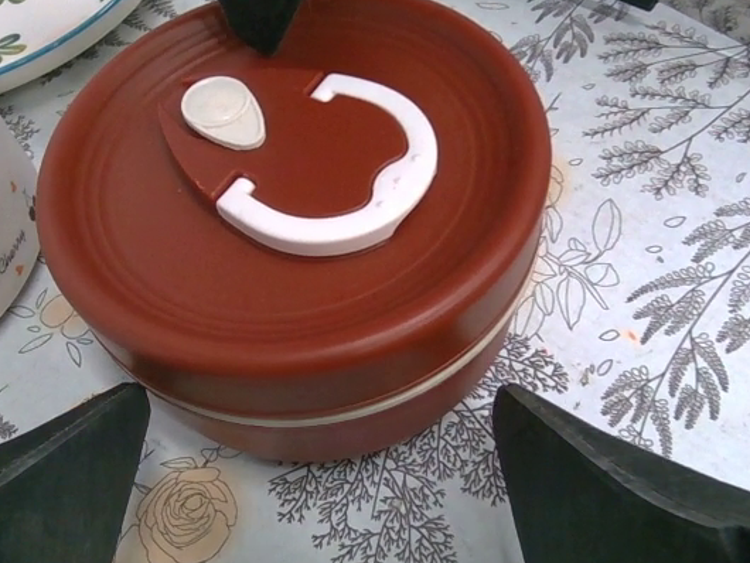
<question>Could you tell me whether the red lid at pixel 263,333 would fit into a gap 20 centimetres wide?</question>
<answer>yes</answer>
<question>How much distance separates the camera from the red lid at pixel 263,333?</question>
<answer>11.3 centimetres</answer>
